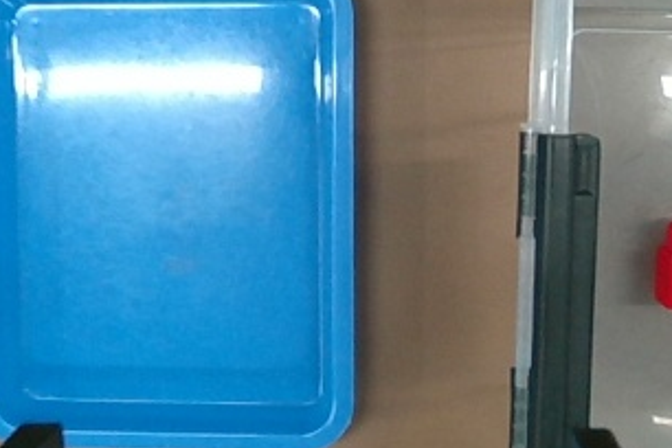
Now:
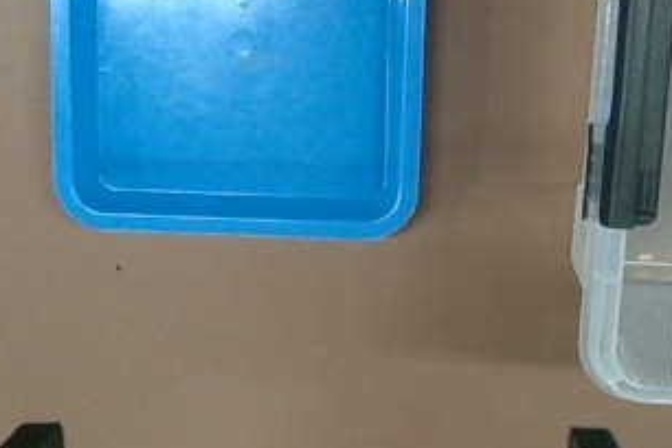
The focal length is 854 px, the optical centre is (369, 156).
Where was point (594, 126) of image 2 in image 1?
[516, 370]
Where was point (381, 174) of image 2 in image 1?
[316, 378]
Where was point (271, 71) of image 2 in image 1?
[199, 274]
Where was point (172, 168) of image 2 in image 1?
[99, 376]
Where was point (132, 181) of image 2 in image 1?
[58, 390]
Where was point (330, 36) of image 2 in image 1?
[259, 237]
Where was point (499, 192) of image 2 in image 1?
[441, 392]
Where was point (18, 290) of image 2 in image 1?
out of view
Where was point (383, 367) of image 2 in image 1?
out of view
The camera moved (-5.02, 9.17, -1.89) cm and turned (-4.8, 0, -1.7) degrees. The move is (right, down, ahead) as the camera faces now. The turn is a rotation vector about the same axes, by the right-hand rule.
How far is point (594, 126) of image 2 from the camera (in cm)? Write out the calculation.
Match in image 1: (516, 370)
Lens distortion: small
Corrected for the turn = (516, 370) rotated by (4.8, 0, 1.7) degrees = (508, 300)
Shift in y = 300 - 126 = 174 px
Pixels from centre = 300 - 156 = 144 px
Depth = (focal length * move down - pixels from centre * move ahead) / shift = (854 * 9.17 - 144 * (-1.89)) / 174 = (7831.18 - (-272.16)) / 174 = 8103.34 / 174 = 46.6 cm
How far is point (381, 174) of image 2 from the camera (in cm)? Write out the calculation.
Match in image 1: (316, 378)
Lens distortion: small
Corrected for the turn = (316, 378) rotated by (4.8, 0, 1.7) degrees = (312, 301)
Shift in y = 301 - 174 = 127 px
Pixels from centre = 301 - 156 = 145 px
Depth = (focal length * move down - pixels from centre * move ahead) / shift = (854 * 9.17 - 145 * (-1.89)) / 127 = (7831.18 - (-274.05)) / 127 = 8105.23 / 127 = 63.8 cm
